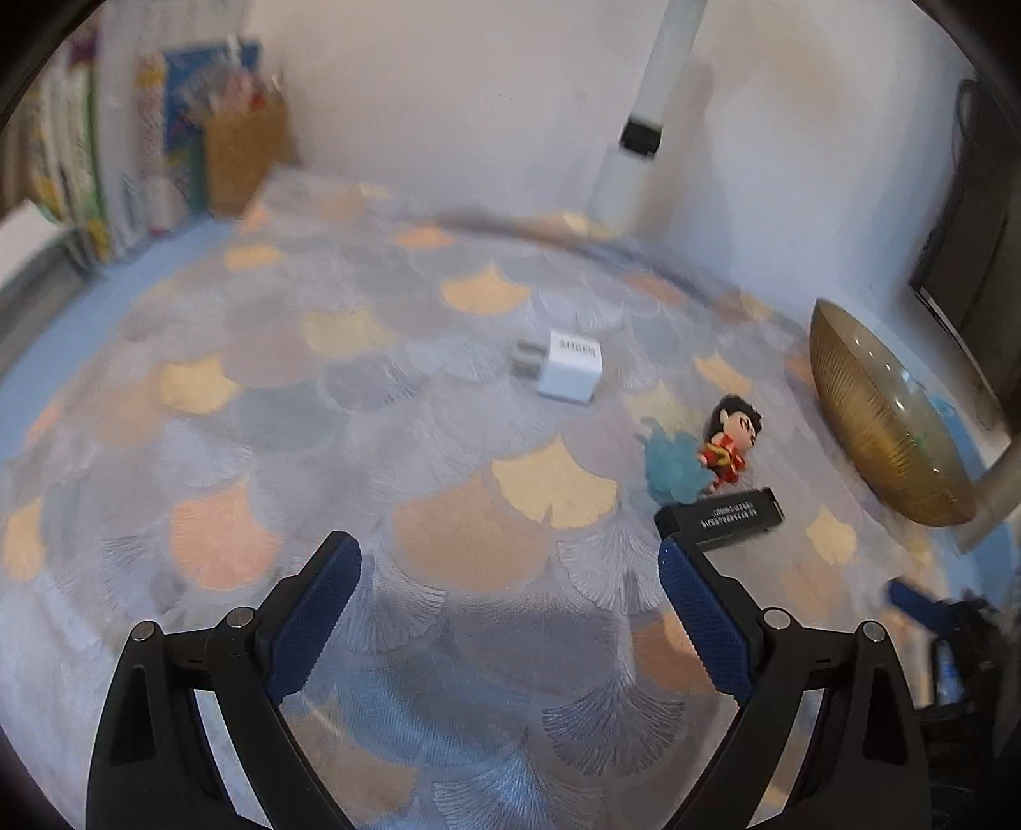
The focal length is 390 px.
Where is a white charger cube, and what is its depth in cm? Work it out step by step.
Location: (572, 367)
Endpoints: (564, 399), (579, 337)
Apparent size = √((579 − 564)² + (399 − 337)²) = 64 px
Real size ≈ 3.3 cm
Distance = focal length × real size ÷ apparent size = 390 × 3.3 ÷ 64 = 20.1 cm
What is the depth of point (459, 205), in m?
0.287
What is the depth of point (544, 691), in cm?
10.9
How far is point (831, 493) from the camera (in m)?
0.207
